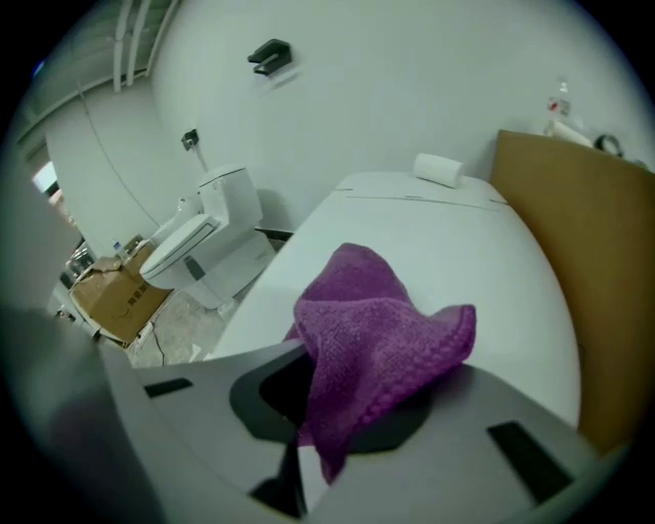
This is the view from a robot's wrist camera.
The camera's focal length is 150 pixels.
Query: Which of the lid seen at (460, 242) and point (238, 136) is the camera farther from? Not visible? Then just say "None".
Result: Point (238, 136) sits farther back.
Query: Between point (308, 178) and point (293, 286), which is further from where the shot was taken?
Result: Point (308, 178) is further.
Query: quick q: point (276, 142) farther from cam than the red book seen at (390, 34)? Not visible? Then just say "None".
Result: None
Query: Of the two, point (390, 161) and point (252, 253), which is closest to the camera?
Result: I'd say point (390, 161).
